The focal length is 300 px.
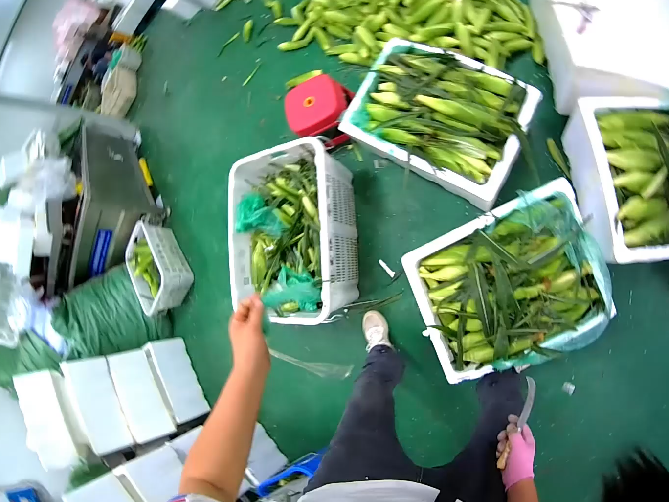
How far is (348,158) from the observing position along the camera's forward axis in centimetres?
139.0

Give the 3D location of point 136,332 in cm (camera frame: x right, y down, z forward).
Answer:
(-152.5, 61.7, 188.7)

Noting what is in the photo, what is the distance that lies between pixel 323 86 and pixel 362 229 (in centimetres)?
67.1

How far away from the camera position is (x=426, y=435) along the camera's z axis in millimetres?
1169

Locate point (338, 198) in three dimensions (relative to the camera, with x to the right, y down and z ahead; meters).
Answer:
(0.014, -0.205, 1.168)

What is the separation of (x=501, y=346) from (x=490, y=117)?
69.6 cm

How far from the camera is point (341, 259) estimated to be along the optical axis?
1149 mm

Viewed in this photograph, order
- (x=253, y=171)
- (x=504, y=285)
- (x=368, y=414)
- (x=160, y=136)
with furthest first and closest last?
1. (x=160, y=136)
2. (x=253, y=171)
3. (x=504, y=285)
4. (x=368, y=414)

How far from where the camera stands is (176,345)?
1.964m

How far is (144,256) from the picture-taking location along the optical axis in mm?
1930

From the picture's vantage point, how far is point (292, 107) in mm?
1228

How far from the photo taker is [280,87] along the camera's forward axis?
1.624m

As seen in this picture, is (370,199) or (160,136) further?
(160,136)

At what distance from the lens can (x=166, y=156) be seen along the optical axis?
2.249 metres

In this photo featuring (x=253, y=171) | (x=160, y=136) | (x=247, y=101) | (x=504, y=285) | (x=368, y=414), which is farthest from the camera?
(x=160, y=136)

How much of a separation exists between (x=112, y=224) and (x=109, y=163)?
0.581 m

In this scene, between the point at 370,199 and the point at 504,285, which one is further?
the point at 370,199

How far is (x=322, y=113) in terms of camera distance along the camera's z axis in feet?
3.735

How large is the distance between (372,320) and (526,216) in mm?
766

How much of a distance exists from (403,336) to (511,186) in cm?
79.5

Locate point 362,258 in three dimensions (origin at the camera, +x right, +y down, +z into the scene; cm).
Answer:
(12.6, 3.3, 134.9)

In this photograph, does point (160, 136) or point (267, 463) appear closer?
point (267, 463)

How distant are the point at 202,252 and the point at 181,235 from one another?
303 mm
